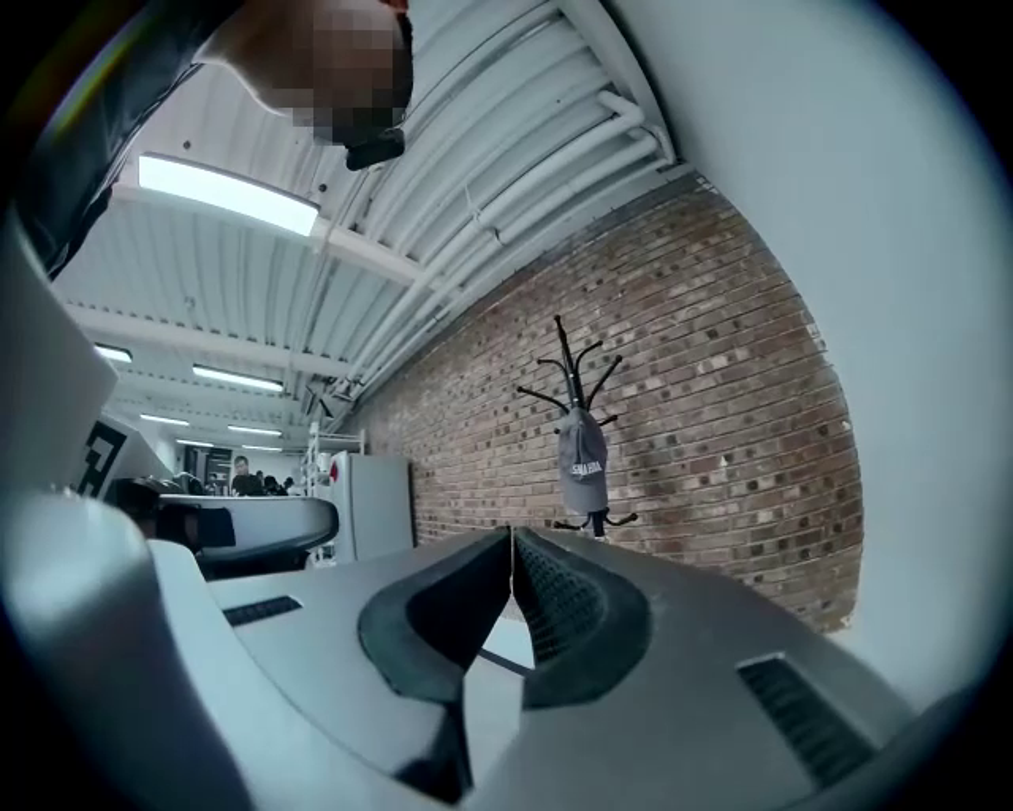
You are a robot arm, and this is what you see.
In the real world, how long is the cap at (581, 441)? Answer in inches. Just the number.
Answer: 11.3
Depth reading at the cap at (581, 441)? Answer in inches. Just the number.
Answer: 24.1
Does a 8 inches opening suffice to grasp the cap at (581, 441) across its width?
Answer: Yes.
